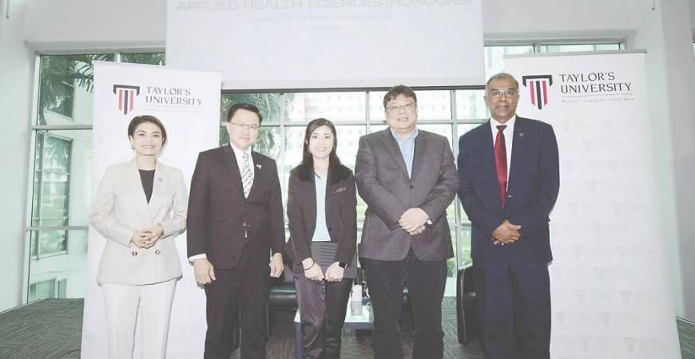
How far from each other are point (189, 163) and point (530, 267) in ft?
8.02

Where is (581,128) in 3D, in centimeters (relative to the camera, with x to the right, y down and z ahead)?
(172, -37, 258)

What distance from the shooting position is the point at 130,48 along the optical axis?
15.7 feet

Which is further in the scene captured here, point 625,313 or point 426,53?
point 426,53

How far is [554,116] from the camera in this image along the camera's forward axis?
260 cm

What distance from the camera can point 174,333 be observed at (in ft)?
8.45

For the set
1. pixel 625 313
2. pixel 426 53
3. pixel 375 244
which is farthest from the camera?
pixel 426 53

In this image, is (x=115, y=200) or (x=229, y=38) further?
(x=229, y=38)

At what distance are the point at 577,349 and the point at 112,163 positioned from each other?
11.8ft

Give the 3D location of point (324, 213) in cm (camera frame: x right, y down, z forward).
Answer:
(-13, 19, 200)

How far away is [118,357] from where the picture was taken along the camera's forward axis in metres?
2.12

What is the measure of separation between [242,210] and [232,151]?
0.38m

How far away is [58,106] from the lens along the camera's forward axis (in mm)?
5113

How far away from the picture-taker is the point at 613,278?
2.47m

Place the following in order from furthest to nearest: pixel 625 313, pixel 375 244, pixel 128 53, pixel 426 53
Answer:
1. pixel 128 53
2. pixel 426 53
3. pixel 625 313
4. pixel 375 244

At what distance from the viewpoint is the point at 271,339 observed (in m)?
3.33

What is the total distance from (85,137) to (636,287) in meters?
6.51

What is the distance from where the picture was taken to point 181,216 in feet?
7.50

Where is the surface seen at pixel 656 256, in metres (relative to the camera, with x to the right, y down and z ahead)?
(2.15, 0.54, 2.45)

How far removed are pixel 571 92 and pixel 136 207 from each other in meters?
3.10

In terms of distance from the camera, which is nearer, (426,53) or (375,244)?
(375,244)

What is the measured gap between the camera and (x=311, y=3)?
129 inches

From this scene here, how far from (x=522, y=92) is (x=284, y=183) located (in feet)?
11.2
